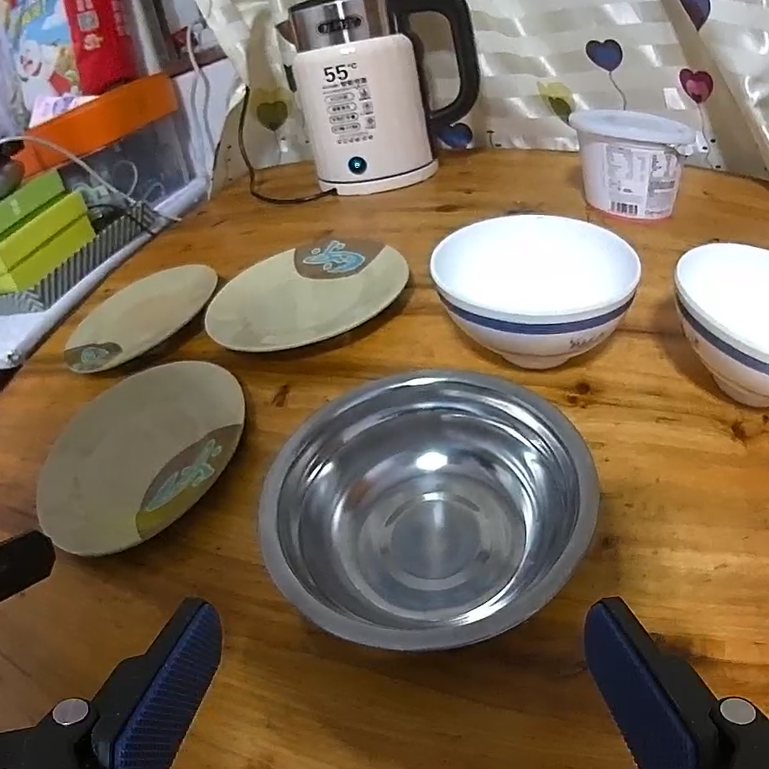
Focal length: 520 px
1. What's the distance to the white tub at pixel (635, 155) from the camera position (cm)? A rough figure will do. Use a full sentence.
The camera is separated from the white tub at pixel (635, 155) by 34 cm.
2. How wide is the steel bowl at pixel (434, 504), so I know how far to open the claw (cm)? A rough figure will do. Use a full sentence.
In reality, the steel bowl at pixel (434, 504) is 13 cm wide.
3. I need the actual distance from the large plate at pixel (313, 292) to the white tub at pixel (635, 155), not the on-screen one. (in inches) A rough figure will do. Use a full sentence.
As the crow flies, the large plate at pixel (313, 292) to the white tub at pixel (635, 155) is 12 in.
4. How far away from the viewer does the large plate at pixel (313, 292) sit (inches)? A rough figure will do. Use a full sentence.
The large plate at pixel (313, 292) lies at roughly 14 in from the camera.
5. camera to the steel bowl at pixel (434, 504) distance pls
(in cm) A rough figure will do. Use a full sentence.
From where the picture was taken, the steel bowl at pixel (434, 504) is about 23 cm away.
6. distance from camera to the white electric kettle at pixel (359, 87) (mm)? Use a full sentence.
Seen from the camera, the white electric kettle at pixel (359, 87) lies at a depth of 426 mm.
